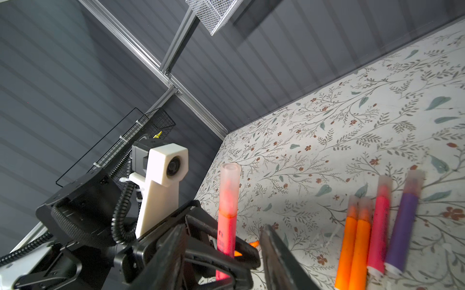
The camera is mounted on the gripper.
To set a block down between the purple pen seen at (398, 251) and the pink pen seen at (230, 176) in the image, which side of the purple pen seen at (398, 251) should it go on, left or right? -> left
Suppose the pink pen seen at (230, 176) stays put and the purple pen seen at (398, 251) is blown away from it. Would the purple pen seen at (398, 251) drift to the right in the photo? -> yes
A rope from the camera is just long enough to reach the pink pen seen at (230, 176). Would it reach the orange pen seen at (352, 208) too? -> no
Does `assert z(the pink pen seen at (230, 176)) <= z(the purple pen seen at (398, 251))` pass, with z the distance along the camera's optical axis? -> yes
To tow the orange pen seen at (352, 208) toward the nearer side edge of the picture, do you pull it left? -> no
